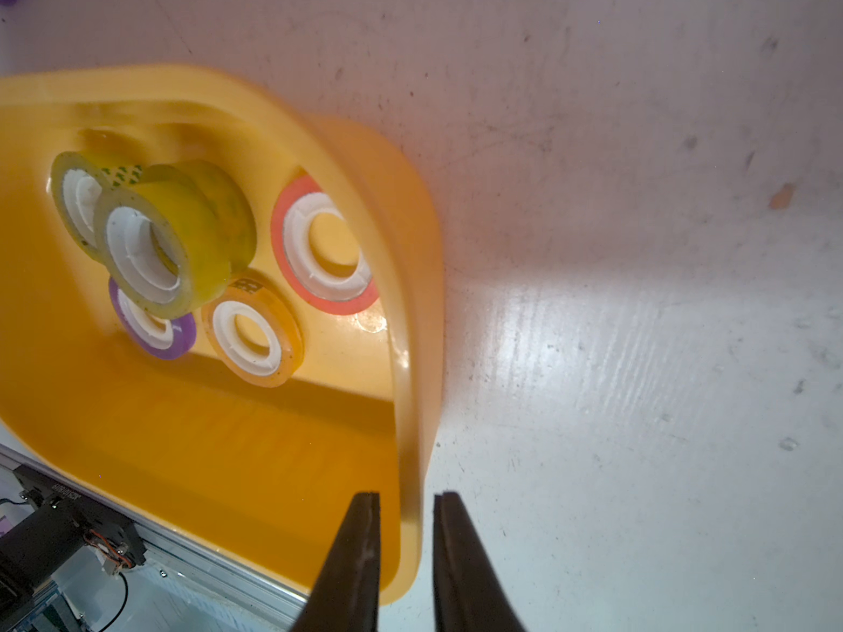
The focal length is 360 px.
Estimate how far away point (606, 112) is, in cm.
10.1
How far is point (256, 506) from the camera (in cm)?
16.7
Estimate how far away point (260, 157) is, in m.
0.148
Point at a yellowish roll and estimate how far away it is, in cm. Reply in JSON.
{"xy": [249, 300], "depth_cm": 17.0}
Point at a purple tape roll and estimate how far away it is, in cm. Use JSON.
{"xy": [166, 338], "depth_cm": 21.0}
